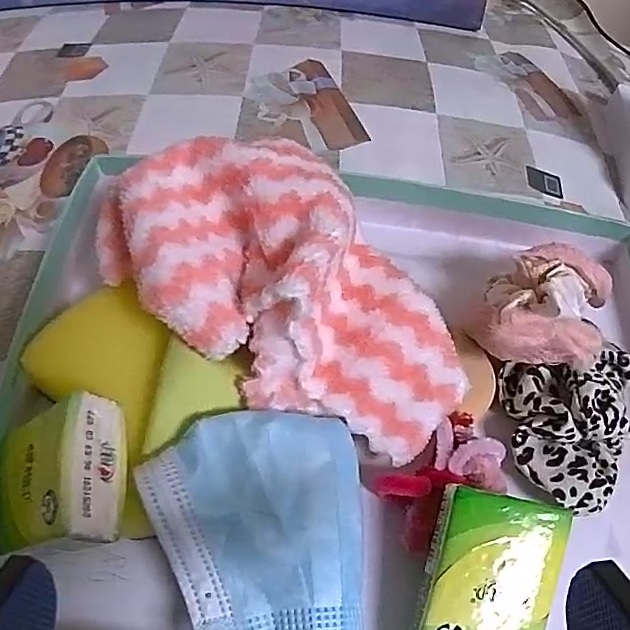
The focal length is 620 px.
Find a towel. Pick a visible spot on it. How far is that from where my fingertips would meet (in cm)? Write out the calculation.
Where the fingertips would meet: pixel (310, 550), depth: about 12.9 cm
Towel: pixel (235, 243), depth: about 23.5 cm
Forward = object depth - fingertip depth = 23.5 - 12.9 = 10.6 cm
Right of the fingertips: about -2.8 cm
Down from the fingertips: about -9.0 cm
Total distance = sqrt(forward^2 + right^2 + down^2) = sqrt(10.6^2 + (-2.8)^2 + (-9.0)^2) = 14.2 cm
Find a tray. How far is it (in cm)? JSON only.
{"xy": [124, 622], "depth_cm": 21.0}
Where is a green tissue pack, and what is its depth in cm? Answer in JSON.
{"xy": [496, 554], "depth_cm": 19.6}
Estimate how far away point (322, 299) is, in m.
0.222
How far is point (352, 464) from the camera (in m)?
0.213
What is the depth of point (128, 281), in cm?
24.0
